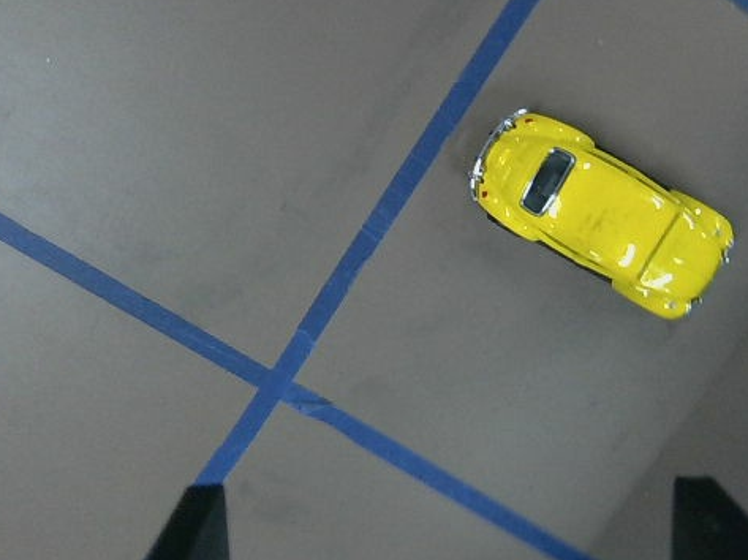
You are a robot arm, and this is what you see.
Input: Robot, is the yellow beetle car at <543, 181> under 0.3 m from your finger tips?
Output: yes
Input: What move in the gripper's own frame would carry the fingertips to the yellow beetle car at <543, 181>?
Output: right by 0.046 m / up by 0.067 m / forward by 0.129 m
